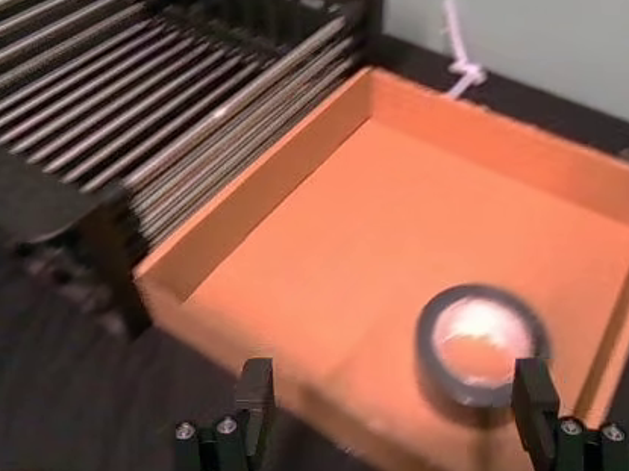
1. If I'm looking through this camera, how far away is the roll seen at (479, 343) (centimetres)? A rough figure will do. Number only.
28
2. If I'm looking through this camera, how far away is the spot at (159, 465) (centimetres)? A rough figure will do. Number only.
26
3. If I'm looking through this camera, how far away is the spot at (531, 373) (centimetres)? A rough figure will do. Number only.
17
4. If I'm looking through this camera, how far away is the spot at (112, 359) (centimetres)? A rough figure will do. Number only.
29
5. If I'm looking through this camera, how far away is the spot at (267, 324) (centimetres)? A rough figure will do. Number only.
30
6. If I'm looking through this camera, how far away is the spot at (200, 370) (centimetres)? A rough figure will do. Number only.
29
